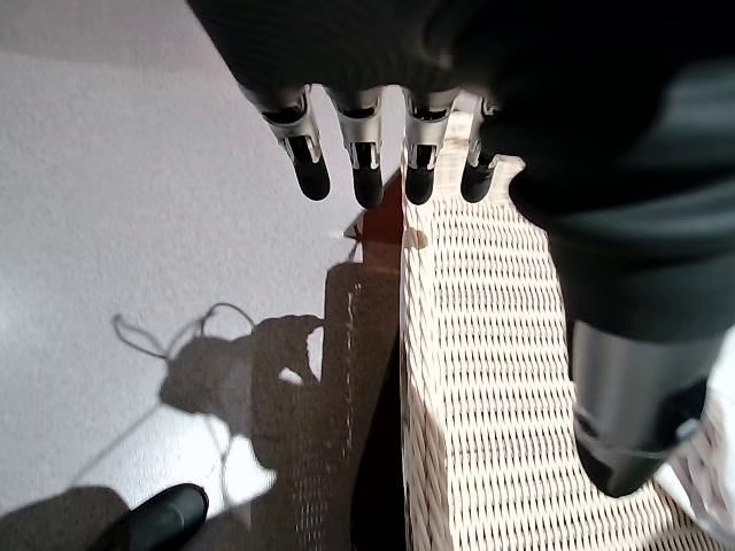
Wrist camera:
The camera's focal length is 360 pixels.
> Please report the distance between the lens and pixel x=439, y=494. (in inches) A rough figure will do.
Looks like 7 inches.
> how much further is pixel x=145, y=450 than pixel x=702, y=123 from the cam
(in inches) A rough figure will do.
18 inches, approximately.
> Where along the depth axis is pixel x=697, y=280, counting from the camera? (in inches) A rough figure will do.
About 2 inches from the camera.
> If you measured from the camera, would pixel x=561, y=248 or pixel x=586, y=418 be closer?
Should be pixel x=561, y=248.
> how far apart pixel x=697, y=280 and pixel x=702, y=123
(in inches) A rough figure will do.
Best guess: 1 inch.
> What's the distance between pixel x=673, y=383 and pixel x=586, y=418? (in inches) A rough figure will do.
Looks like 1 inch.
